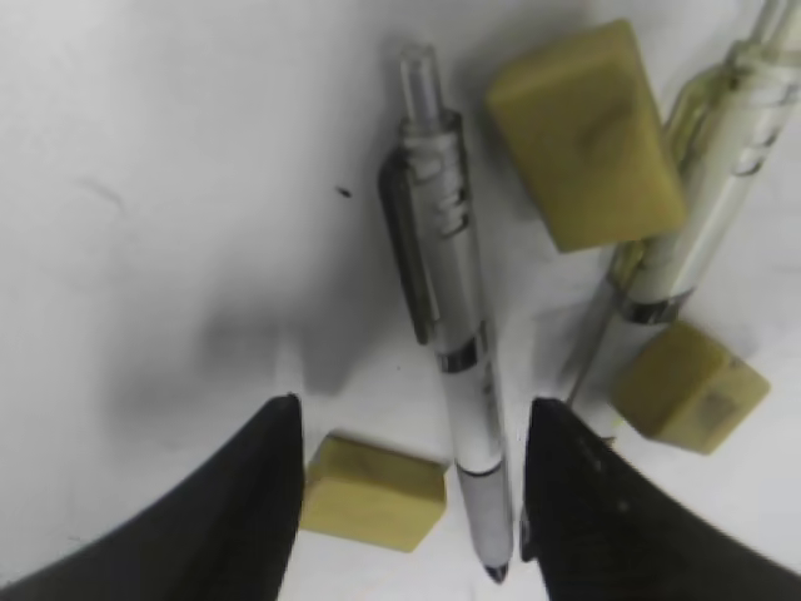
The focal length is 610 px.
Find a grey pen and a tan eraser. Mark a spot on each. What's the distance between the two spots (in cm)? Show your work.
Grey pen: at (458, 338), depth ~ 12.4 cm
Tan eraser: at (372, 491), depth ~ 14.8 cm
Gap in the image plane ~ 4.3 cm
Depth gap = 14.8 - 12.4 = 2.4 cm
Total distance = sqrt(gap in the image plane**2 + depth gap**2) = sqrt(4.3**2 + 2.4**2) = 4.9 cm
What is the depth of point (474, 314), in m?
0.123
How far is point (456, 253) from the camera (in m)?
0.114
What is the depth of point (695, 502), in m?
0.175
